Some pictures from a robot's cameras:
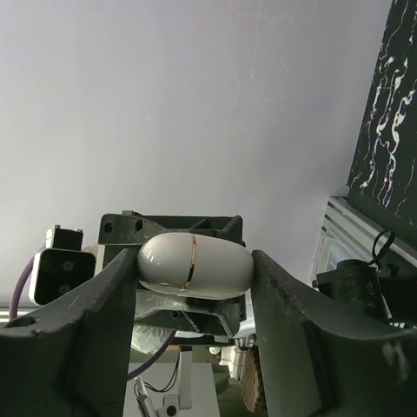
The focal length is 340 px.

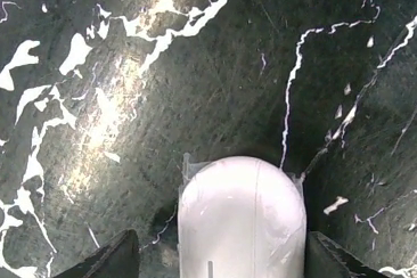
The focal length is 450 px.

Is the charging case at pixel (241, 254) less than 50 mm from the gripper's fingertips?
yes

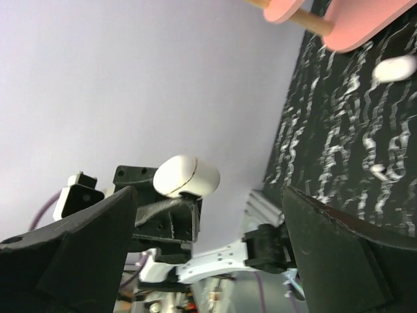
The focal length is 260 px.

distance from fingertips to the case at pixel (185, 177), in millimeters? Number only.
39

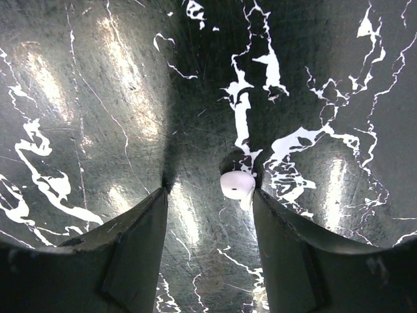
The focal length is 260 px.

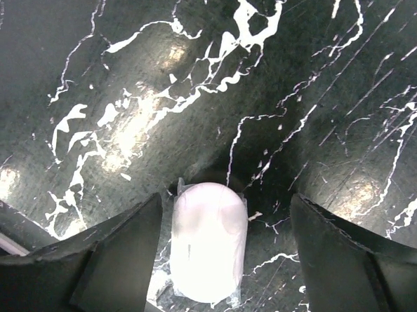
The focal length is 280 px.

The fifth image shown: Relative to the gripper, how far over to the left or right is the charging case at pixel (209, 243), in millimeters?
7 left

